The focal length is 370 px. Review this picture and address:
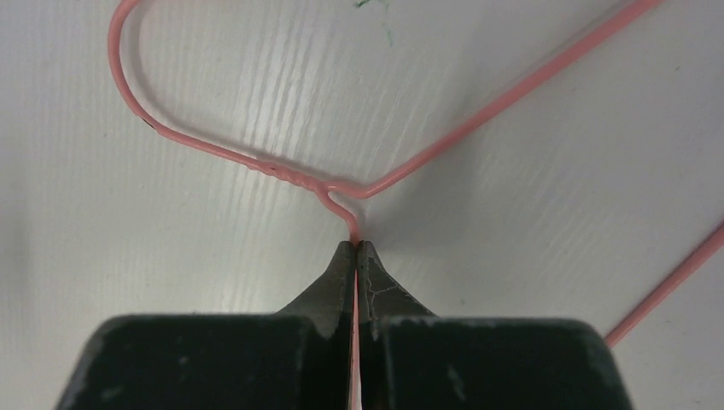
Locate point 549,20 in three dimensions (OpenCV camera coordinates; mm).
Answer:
(60, -59, 115)

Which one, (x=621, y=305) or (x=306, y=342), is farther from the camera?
(x=621, y=305)

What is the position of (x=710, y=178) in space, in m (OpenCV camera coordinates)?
(0.120, -0.010, 0.126)

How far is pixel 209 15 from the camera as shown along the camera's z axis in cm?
12.9

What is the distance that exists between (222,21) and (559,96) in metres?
0.119

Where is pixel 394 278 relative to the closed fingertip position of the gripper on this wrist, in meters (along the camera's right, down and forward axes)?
(0.016, 0.014, 0.009)

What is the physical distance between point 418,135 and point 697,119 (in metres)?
0.090

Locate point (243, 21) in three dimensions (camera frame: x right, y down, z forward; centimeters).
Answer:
(-4.1, -6.4, 12.8)

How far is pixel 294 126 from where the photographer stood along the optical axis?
5.50 inches

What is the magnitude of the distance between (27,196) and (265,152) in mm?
121

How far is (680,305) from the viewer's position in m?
0.144

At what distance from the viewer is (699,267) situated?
0.452 feet

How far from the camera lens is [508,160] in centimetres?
13.3

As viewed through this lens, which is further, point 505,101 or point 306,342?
point 505,101

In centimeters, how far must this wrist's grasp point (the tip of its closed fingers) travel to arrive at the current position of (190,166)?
7.6

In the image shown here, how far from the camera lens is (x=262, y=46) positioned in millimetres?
131

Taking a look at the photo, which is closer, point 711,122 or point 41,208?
point 711,122

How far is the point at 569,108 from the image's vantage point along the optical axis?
0.406ft

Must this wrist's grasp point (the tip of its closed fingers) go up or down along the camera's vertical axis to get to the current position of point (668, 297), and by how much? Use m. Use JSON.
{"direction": "down", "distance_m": 0.019}

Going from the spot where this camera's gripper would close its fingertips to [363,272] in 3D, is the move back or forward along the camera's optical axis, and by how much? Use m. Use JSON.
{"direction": "back", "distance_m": 0.039}

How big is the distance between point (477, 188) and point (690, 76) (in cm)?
7.3

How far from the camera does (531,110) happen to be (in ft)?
0.413

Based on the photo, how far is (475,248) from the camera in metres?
0.148

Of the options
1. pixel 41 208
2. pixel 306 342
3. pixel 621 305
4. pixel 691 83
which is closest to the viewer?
pixel 306 342

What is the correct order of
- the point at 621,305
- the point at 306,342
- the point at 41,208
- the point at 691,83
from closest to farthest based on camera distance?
the point at 306,342
the point at 691,83
the point at 621,305
the point at 41,208

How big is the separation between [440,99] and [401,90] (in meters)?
0.014

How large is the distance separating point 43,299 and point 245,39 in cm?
17.9
